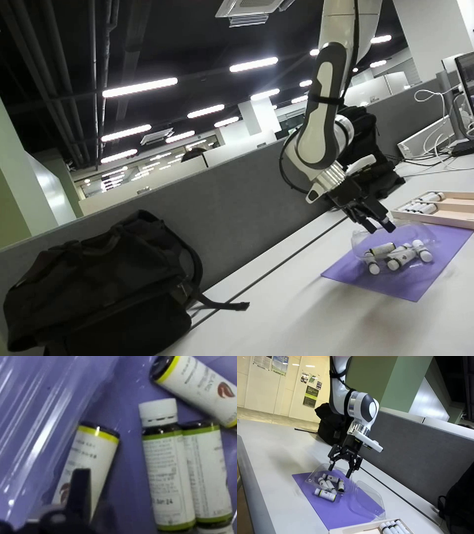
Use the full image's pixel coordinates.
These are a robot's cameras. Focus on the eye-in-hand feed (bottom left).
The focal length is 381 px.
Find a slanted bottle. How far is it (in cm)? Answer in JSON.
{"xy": [204, 388], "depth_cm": 21.7}
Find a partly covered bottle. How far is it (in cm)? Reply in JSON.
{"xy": [88, 455], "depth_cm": 20.3}
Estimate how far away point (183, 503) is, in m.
0.213
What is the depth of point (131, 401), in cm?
23.0
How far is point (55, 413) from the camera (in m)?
0.217
